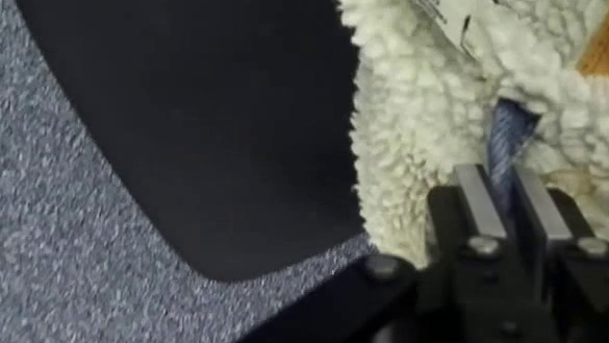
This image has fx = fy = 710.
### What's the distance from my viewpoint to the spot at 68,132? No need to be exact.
Around 130 cm.

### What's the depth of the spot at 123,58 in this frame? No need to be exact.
Looks like 78 cm.

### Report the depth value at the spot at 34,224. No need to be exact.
The depth is 137 cm.

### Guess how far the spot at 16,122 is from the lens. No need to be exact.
About 130 cm.

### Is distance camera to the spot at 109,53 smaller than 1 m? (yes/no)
yes

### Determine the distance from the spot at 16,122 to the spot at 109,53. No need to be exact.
Estimated: 60 cm.

